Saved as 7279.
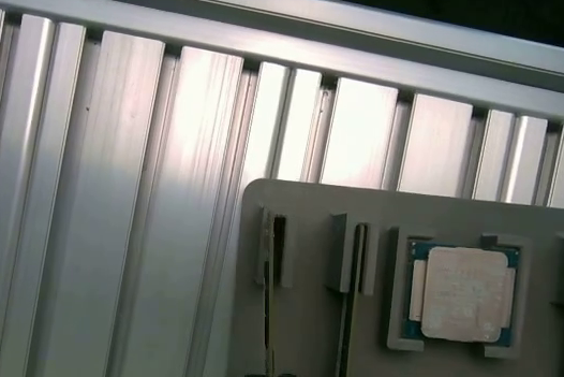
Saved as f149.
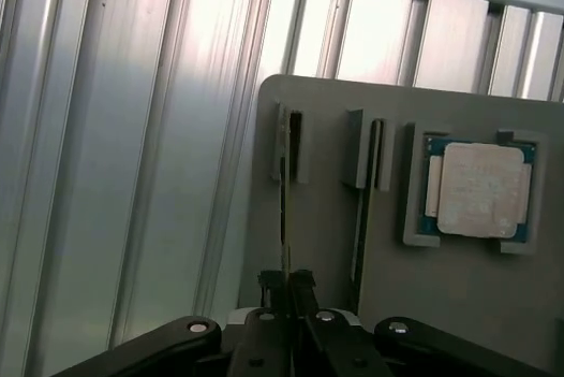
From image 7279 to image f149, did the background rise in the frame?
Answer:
Yes.
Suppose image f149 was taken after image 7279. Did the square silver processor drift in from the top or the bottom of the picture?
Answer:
The bottom.
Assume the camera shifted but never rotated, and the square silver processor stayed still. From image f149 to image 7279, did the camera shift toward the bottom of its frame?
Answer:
No.
